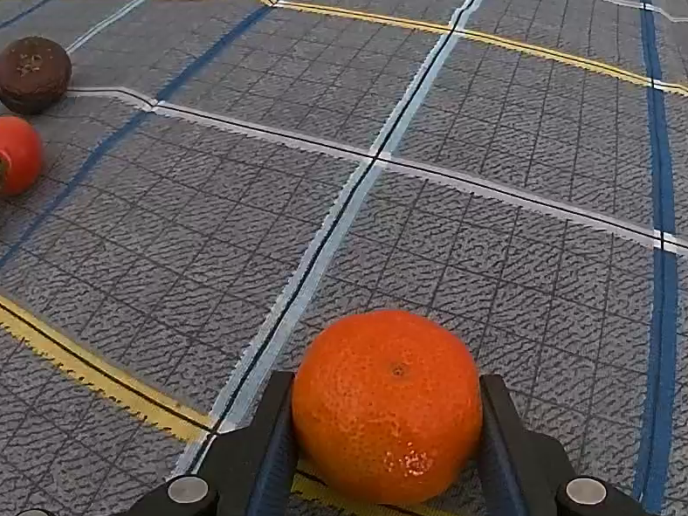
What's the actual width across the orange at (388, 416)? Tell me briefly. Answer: About 38 mm, judging by the image.
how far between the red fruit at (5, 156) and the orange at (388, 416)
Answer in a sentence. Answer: It's about 169 mm.
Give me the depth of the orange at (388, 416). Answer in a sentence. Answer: That's 97 mm.
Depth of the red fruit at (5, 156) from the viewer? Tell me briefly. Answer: About 161 mm.
